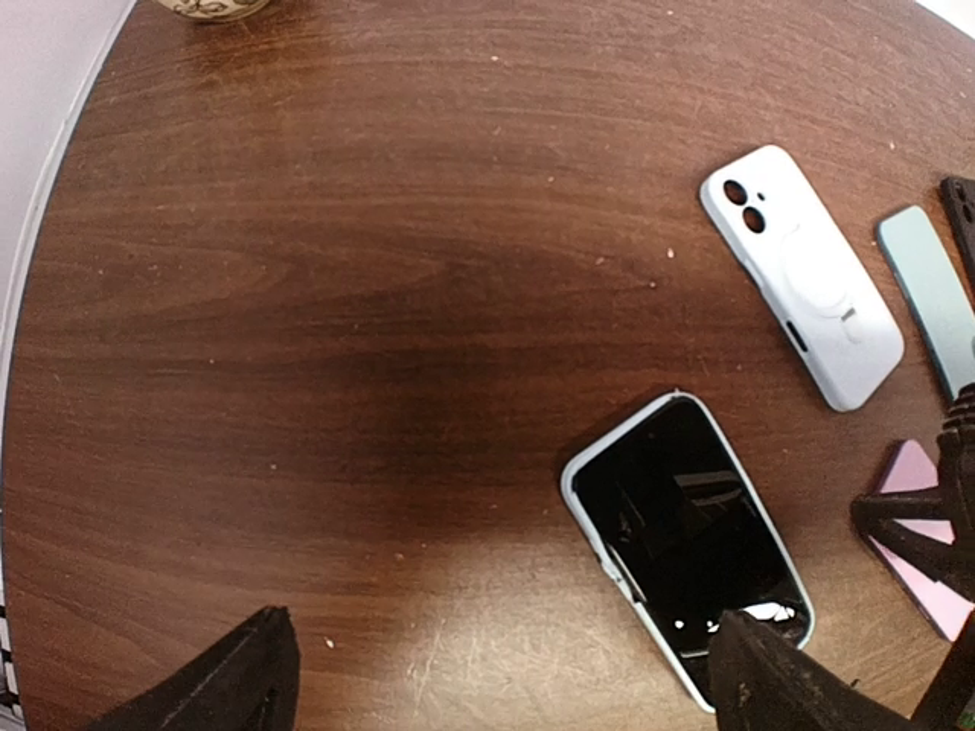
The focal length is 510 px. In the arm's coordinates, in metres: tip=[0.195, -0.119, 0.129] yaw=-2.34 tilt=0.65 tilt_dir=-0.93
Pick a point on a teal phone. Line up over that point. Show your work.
Teal phone: pixel (919, 259)
Where the gripper would land: (472, 563)
Error right in the image: about 0.296 m
Error up in the image: about 0.171 m
Image right, in the arm's axes = (cos(yaw), sin(yaw)) = (cos(-2.34), sin(-2.34)) = (-0.696, -0.718)
Image up, in the arm's axes = (-sin(yaw), cos(yaw)) = (0.718, -0.696)
Move = error right * image right + error up * image up = 0.296 * (-0.696, -0.718) + 0.171 * (0.718, -0.696) = (-0.083, -0.332) m
Target = tip + move = (0.195, -0.119) + (-0.083, -0.332) = (0.112, -0.451) m
Distance to move = sqrt((-0.083)^2 + (-0.332)^2) = 0.342 m
Lined up before the move (within 0.02 m)? 0.342 >= 0.02, so no
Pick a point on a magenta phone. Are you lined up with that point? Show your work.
Magenta phone: pixel (911, 471)
Where the gripper would land: (472, 563)
Error right in the image: about 0.257 m
Error up in the image: about 0.031 m
Image right, in the arm's axes = (cos(yaw), sin(yaw)) = (cos(-2.34), sin(-2.34)) = (-0.696, -0.718)
Image up, in the arm's axes = (-sin(yaw), cos(yaw)) = (0.718, -0.696)
Move = error right * image right + error up * image up = 0.257 * (-0.696, -0.718) + 0.031 * (0.718, -0.696) = (-0.157, -0.206) m
Target = tip + move = (0.195, -0.119) + (-0.157, -0.206) = (0.038, -0.325) m
Distance to move = sqrt((-0.157)^2 + (-0.206)^2) = 0.259 m
Lined up (within 0.02 m)? 0.259 >= 0.02, so no
